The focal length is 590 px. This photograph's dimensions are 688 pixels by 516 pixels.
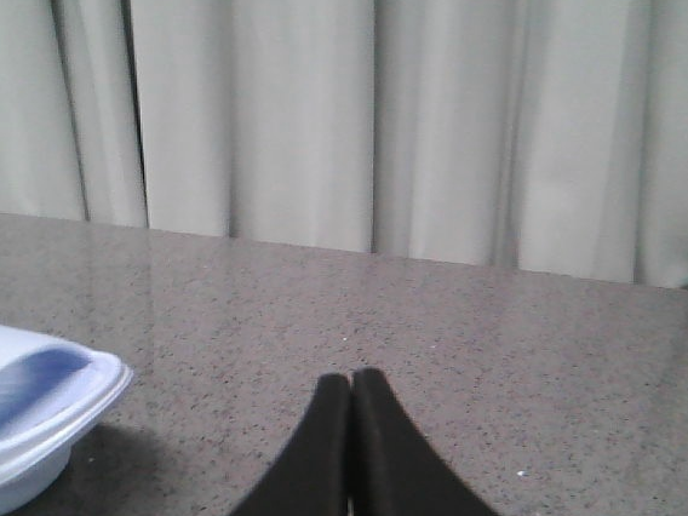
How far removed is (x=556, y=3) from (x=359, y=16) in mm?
197

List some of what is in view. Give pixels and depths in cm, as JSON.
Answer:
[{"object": "slipper", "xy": [33, 425], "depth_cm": 25.4}]

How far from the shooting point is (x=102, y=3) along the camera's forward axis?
63.7 centimetres

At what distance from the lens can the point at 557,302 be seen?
0.599m

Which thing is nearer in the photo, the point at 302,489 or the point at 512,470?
the point at 302,489

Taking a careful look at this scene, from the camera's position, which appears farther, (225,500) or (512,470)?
(512,470)

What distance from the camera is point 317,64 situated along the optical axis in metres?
0.634

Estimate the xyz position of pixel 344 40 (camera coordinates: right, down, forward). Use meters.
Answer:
(0.001, -0.225, 0.615)

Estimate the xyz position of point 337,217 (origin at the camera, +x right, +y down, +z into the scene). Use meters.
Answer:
(-0.008, -0.047, 0.686)

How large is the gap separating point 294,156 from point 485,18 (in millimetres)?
251

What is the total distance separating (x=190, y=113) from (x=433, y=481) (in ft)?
2.115

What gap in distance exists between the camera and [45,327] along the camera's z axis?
0.489m

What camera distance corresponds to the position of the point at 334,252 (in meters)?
0.684

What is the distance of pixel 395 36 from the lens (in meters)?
0.630

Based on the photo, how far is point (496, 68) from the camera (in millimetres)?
618

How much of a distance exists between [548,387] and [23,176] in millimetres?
629

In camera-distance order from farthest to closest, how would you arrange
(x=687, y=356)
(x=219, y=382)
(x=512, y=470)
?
(x=687, y=356)
(x=219, y=382)
(x=512, y=470)

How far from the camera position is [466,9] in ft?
1.950
